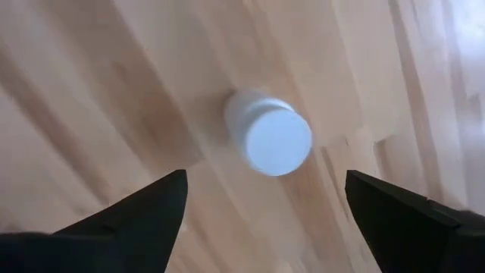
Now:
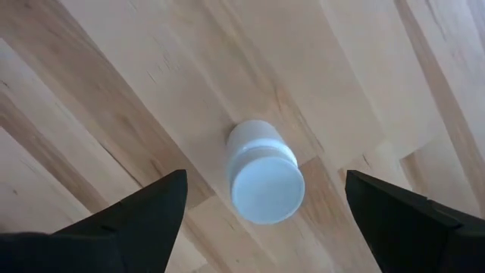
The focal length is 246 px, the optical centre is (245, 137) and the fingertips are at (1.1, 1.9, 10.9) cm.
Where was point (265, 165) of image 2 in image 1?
[277, 118]
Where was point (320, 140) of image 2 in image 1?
[310, 116]
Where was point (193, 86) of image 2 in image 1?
[200, 45]
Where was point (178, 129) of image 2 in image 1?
[178, 87]
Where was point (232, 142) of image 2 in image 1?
[232, 106]
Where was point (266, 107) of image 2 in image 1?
[267, 77]
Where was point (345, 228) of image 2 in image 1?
[320, 205]
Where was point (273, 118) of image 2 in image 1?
[272, 89]
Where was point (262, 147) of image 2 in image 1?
[271, 105]
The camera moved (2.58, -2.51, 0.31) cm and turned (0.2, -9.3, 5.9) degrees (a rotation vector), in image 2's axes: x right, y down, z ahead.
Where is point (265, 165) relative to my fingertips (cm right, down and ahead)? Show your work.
In image 1: (277, 118)
Lens distortion: small
Without the rotation = (277, 118) rotated by (-0.2, 9.3, -5.9) degrees = (317, 113)
Parallax in x = 317 - 265 = 52 px
Pixels from centre = 317 - 245 = 72 px
Depth = (focal length * move right - pixels from centre * move ahead) / parallax = (246 * 2.58 - 72 * 0.31) / 52 = (634.68 - 22.32) / 52 = 612.36 / 52 = 11.8 cm
Right of the camera = (x - centre x) * depth / focal length = (265 - 245) * 11.8 / 246 = 1.0 cm
Down from the camera = (y - centre y) * depth / focal length = (165 - 137) * 11.8 / 246 = 1.3 cm
Offset = (right, down, depth) - fingertips = (1.0, 1.3, 11.8) - (1.1, 1.9, 10.9) = (-0.1, -0.6, 0.9) cm
Would the fingertips close on that exact spot? maybe
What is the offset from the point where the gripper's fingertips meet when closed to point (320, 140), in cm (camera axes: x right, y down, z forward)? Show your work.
In image 1: (310, 116)
Lens distortion: small
Without the rotation = (310, 116) rotated by (-0.2, 9.3, -5.9) degrees = (352, 107)
Parallax in y = 107 - 140 = -33 px
Pixels from centre = 107 - 137 = -30 px
Depth = (focal length * move down - pixels from centre * move ahead) / parallax = (246 * (-2.51) - (-30) * 0.31) / (-33) = (-617.46 - (-9.3)) / (-33) = -608.16 / (-33) = 18.4 cm
Right of the camera = (x - centre x) * depth / focal length = (320 - 245) * 18.4 / 246 = 5.6 cm
Down from the camera = (y - centre y) * depth / focal length = (140 - 137) * 18.4 / 246 = 0.2 cm
Offset = (right, down, depth) - fingertips = (5.6, 0.2, 18.4) - (1.1, 1.9, 10.9) = (4.5, -1.7, 7.5) cm
Would the fingertips close on that exact spot? no
